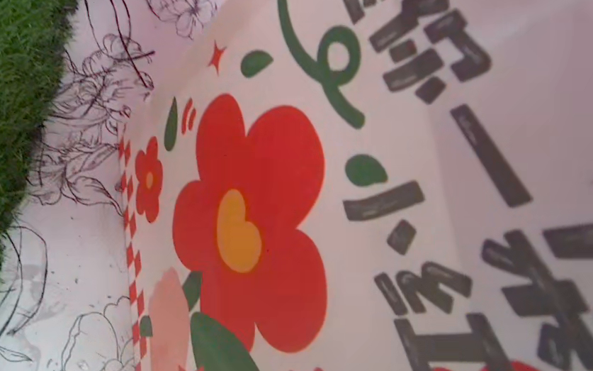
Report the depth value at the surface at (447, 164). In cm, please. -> Close to 12.9 centimeters.
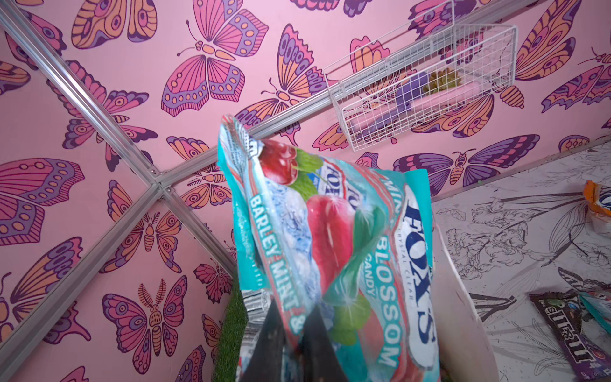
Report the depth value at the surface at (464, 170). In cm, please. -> Close to 62.3 centimeters.
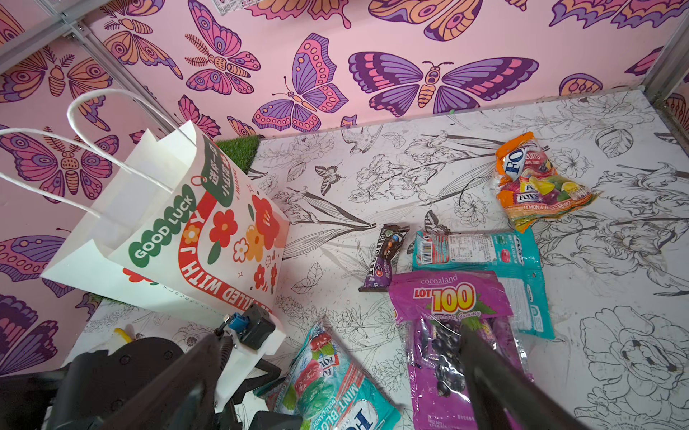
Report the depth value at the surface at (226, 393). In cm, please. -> Close to 24.6 centimeters.
